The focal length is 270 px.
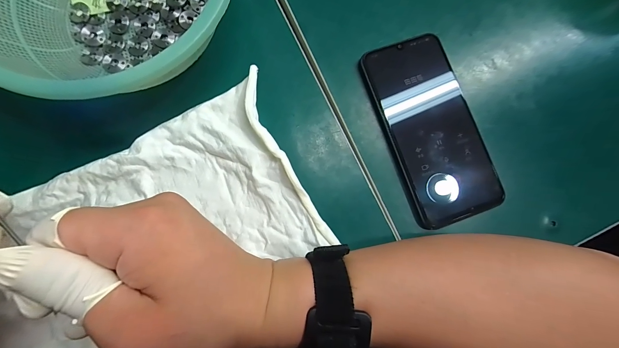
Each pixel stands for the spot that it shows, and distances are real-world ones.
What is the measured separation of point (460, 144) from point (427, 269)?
11.2 cm

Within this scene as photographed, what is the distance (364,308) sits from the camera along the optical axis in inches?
5.79

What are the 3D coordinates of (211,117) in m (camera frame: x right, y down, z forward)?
(-0.078, -0.045, 0.214)

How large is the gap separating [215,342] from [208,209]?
10.3cm

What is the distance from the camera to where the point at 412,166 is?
215 millimetres

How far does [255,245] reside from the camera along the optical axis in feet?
0.683

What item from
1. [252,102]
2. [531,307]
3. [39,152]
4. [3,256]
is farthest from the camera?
[39,152]

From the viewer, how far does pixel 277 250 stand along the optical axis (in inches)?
8.17

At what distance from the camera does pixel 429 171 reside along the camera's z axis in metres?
0.215

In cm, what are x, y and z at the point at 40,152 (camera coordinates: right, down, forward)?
(-23.3, -1.8, 23.4)

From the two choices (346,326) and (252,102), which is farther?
(252,102)

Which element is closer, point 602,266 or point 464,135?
point 602,266

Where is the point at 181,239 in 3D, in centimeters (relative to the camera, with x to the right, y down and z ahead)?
(-6.0, 3.1, 12.7)

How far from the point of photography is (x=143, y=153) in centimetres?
20.4

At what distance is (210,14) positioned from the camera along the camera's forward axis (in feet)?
0.546

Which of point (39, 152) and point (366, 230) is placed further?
point (39, 152)

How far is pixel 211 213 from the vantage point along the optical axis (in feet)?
0.689

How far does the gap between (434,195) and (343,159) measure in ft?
0.254

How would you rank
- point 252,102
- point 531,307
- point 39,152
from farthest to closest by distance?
point 39,152
point 252,102
point 531,307

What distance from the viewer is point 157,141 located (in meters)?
0.208

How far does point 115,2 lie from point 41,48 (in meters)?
0.066

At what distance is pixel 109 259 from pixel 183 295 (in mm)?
36

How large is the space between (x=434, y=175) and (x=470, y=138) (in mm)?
42
